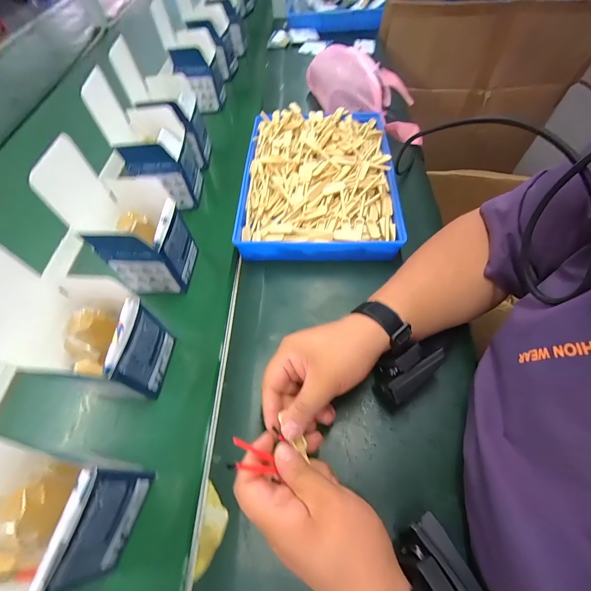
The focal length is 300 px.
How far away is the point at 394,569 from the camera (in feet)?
0.67

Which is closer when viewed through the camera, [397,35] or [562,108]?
[397,35]

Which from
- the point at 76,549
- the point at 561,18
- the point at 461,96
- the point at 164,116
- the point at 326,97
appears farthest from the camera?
the point at 461,96

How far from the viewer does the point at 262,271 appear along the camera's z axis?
0.42 m

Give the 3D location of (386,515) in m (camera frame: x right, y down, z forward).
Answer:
(0.085, 0.206, 0.279)

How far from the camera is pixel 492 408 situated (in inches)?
10.20

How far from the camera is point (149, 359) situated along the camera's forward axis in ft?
1.06

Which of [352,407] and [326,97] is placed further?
[326,97]

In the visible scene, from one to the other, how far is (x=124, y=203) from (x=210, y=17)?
622mm

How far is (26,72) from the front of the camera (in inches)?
29.97

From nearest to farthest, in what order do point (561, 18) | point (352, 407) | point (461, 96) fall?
point (352, 407) → point (561, 18) → point (461, 96)

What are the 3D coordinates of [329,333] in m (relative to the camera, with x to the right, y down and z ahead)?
(0.032, 0.036, 0.282)

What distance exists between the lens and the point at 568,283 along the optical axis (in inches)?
9.11

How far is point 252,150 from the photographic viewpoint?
0.51 meters

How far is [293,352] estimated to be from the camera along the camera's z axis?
0.28 metres

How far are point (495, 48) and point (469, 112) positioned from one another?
0.600 ft

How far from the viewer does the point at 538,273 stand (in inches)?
10.83

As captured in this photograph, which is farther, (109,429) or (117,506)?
(109,429)

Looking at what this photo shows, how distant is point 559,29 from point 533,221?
3.091ft

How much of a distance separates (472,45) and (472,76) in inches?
5.22

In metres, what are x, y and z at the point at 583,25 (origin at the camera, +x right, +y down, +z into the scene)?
(0.736, -0.689, 0.765)

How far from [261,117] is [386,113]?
24.0cm

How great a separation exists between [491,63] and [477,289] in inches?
37.37
